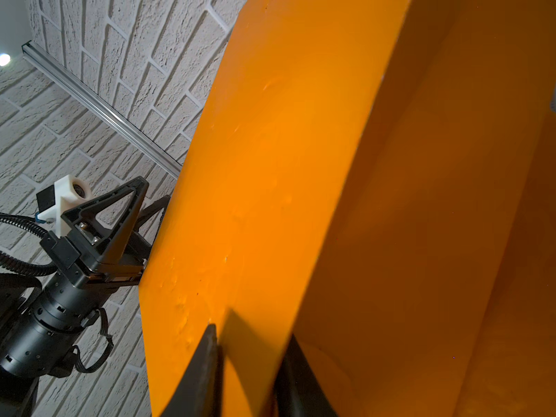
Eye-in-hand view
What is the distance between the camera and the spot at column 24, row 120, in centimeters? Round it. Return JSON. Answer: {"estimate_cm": 48}
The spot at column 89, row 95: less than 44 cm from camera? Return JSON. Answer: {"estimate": false}
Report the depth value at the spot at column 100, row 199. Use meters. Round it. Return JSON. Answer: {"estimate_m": 0.22}
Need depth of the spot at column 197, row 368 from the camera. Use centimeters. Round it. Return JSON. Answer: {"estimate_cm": 6}
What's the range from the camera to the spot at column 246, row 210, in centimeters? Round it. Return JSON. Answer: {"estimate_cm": 10}
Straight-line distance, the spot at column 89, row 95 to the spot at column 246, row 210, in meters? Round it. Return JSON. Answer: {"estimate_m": 0.72}
